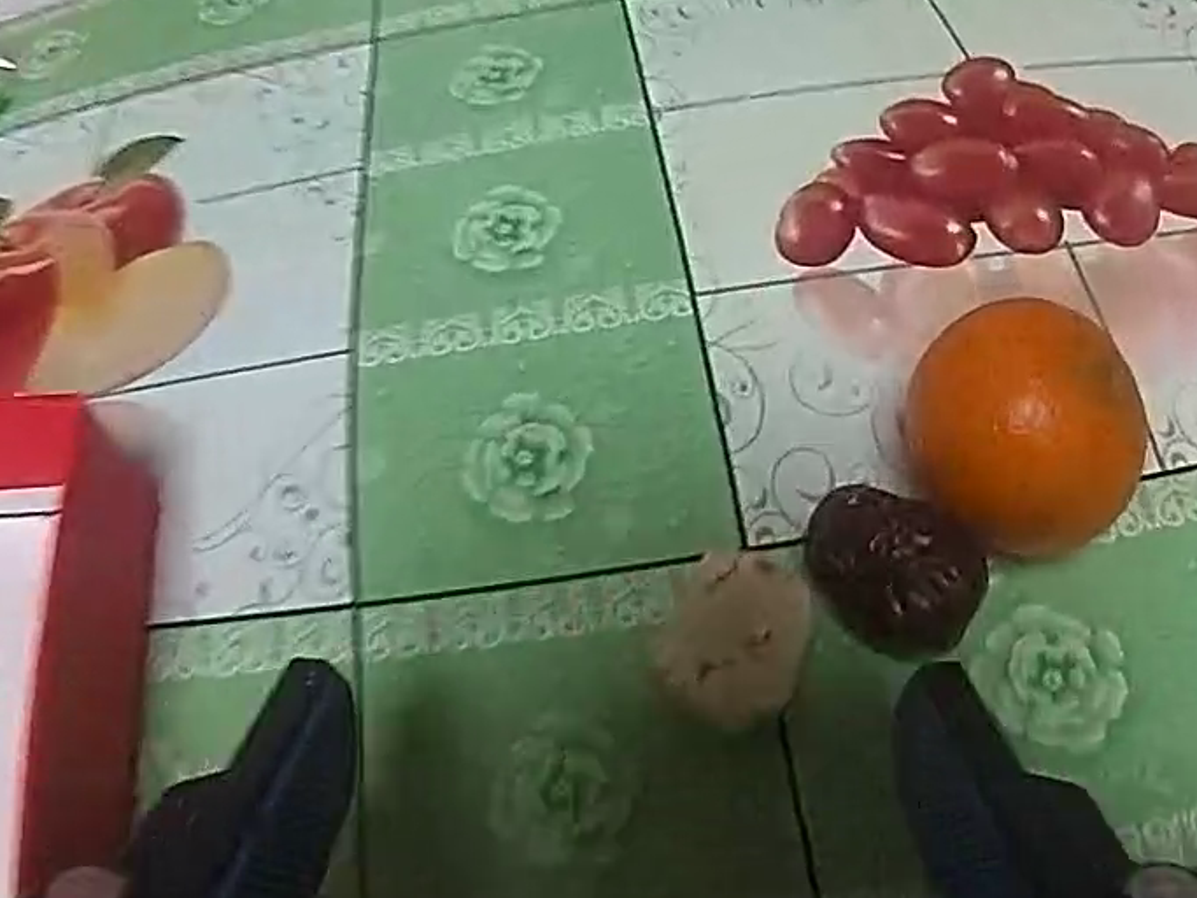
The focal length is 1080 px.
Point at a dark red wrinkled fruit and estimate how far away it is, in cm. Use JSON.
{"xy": [894, 572], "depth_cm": 13.3}
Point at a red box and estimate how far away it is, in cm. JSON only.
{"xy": [106, 616], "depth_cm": 13.8}
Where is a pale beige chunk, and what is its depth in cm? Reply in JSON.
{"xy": [731, 634], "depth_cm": 13.2}
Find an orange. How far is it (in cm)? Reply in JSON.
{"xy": [1026, 423], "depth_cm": 12.8}
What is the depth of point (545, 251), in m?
0.19
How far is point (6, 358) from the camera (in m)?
0.19
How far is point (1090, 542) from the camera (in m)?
0.15
